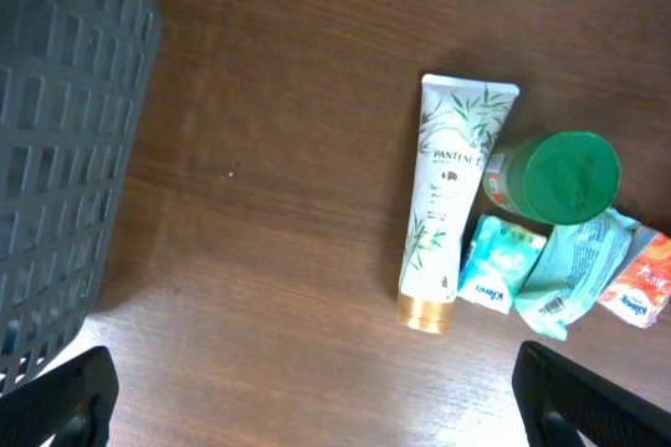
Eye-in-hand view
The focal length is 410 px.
**Is the tube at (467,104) sitting left or right of the fingertips?**
right

**Identify the one nearer the gripper fingertips: the green-lidded jar or the orange packet.**
the green-lidded jar

**Quick check: fingertips to the tube, along the approach axis, how far?**
266 mm

